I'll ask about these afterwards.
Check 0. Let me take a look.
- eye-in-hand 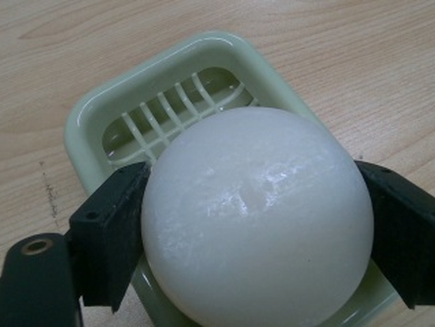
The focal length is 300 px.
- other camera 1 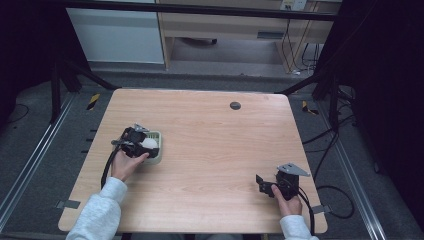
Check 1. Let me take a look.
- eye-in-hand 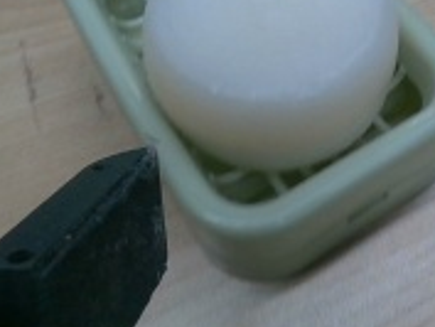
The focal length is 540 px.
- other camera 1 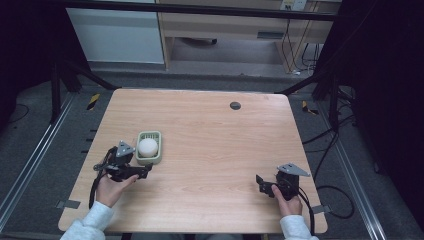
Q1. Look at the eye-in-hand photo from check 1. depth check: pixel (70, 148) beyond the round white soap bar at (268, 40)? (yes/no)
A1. yes

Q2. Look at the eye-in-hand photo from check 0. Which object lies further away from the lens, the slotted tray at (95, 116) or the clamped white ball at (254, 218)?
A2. Out of the slotted tray at (95, 116) and the clamped white ball at (254, 218), the one further from the camera is the slotted tray.

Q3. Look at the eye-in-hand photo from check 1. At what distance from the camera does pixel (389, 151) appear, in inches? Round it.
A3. Seen from the camera, pixel (389, 151) lies at a depth of 5 in.

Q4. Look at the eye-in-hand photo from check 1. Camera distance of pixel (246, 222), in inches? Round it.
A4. Pixel (246, 222) is at a depth of 5 in.

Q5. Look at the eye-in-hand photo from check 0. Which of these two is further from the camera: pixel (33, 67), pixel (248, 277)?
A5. Between pixel (248, 277) and pixel (33, 67), the one that lies farther from the camera is pixel (33, 67).

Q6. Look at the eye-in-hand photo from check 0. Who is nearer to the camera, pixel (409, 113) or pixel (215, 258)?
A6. The nearer to the camera, of pixel (409, 113) and pixel (215, 258), is pixel (215, 258).

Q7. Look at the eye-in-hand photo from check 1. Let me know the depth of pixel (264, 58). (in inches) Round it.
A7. Pixel (264, 58) lies at roughly 5 in from the camera.

